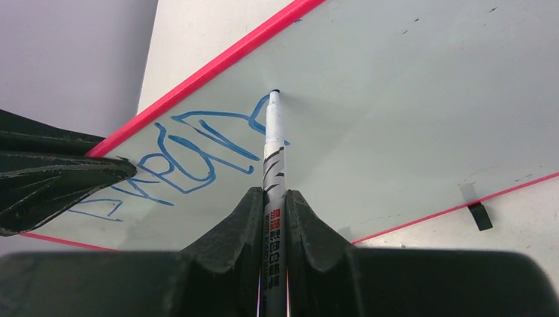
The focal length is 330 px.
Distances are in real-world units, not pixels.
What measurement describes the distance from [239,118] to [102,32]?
569mm

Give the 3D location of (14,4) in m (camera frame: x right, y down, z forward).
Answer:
(-0.400, -0.233, 0.486)

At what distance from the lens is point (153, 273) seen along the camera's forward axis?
32 millimetres

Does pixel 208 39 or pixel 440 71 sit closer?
pixel 440 71

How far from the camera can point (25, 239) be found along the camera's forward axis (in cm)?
56.7

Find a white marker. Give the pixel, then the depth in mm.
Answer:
(272,163), 141 mm

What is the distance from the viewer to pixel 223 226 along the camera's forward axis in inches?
3.78

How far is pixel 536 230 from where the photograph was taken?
0.317m

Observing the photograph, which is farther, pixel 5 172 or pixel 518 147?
pixel 518 147

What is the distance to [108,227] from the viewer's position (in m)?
0.268

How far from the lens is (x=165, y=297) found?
3.1 centimetres

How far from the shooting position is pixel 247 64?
5.72 inches

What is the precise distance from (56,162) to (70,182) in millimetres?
20

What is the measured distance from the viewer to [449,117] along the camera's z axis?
0.199 m

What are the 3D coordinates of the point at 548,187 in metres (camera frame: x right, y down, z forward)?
(0.262, 0.029, 0.313)

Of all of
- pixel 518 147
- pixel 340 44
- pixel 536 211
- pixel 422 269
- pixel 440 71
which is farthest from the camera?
pixel 536 211

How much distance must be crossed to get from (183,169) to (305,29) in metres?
0.122

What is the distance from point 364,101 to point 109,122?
621mm
